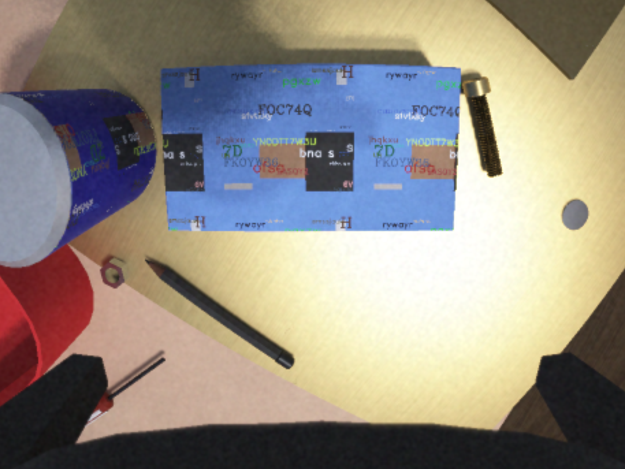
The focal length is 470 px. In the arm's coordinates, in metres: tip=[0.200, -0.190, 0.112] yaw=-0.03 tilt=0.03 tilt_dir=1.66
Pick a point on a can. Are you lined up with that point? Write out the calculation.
Can: at (43, 168)
Where the gripper would land: (322, 204)
Offset right in the picture ≈ -0.106 m
Offset up in the picture ≈ 0.029 m
Picture right, in the arm's axes = (cos(yaw), sin(yaw)) = (cos(-0.03), sin(-0.03)) = (1.000, -0.030)
Picture up, in the arm's axes = (-sin(yaw), cos(yaw)) = (0.030, 1.000)
Move = offset right * picture right + offset up * picture up = -0.106 * (1.000, -0.030) + 0.029 * (0.030, 1.000) = (-0.105, 0.032) m
Target = tip + move = (0.200, -0.190) + (-0.105, 0.032) = (0.095, -0.158) m
Length of the move = sqrt((-0.105)^2 + 0.032^2) = 0.110 m
Lined up (within 0.02 m)? 0.110 >= 0.02, so no
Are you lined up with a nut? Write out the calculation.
Nut: at (110, 276)
Where the gripper would land: (322, 204)
Offset right in the picture ≈ -0.137 m
Offset up in the picture ≈ -0.059 m
Picture right, in the arm's axes = (cos(yaw), sin(yaw)) = (cos(-0.03), sin(-0.03)) = (1.000, -0.030)
Picture up, in the arm's axes = (-sin(yaw), cos(yaw)) = (0.030, 1.000)
Move = offset right * picture right + offset up * picture up = -0.137 * (1.000, -0.030) + (-0.059) * (0.030, 1.000) = (-0.139, -0.055) m
Target = tip + move = (0.200, -0.190) + (-0.139, -0.055) = (0.061, -0.245) m
Length of the move = sqrt((-0.139)^2 + (-0.055)^2) = 0.149 m
Lined up (within 0.02 m)? 0.149 >= 0.02, so no
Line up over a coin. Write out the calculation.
Coin: at (575, 215)
Where the gripper would land: (322, 204)
Offset right in the picture ≈ 0.162 m
Offset up in the picture ≈ -0.020 m
Picture right, in the arm's axes = (cos(yaw), sin(yaw)) = (cos(-0.03), sin(-0.03)) = (1.000, -0.030)
Picture up, in the arm's axes = (-sin(yaw), cos(yaw)) = (0.030, 1.000)
Move = offset right * picture right + offset up * picture up = 0.162 * (1.000, -0.030) + (-0.020) * (0.030, 1.000) = (0.161, -0.025) m
Target = tip + move = (0.200, -0.190) + (0.161, -0.025) = (0.361, -0.215) m
Length of the move = sqrt(0.161^2 + (-0.025)^2) = 0.163 m
Lined up already (within 0.02 m)? 0.163 >= 0.02, so no
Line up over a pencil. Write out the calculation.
Pencil: at (222, 316)
Where the gripper would land: (322, 204)
Offset right in the picture ≈ -0.063 m
Offset up in the picture ≈ -0.081 m
Picture right, in the arm's axes = (cos(yaw), sin(yaw)) = (cos(-0.03), sin(-0.03)) = (1.000, -0.030)
Picture up, in the arm's axes = (-sin(yaw), cos(yaw)) = (0.030, 1.000)
Move = offset right * picture right + offset up * picture up = -0.063 * (1.000, -0.030) + (-0.081) * (0.030, 1.000) = (-0.065, -0.079) m
Target = tip + move = (0.200, -0.190) + (-0.065, -0.079) = (0.135, -0.269) m
Length of the move = sqrt((-0.065)^2 + (-0.079)^2) = 0.102 m
Lined up already (within 0.02 m)? 0.102 >= 0.02, so no
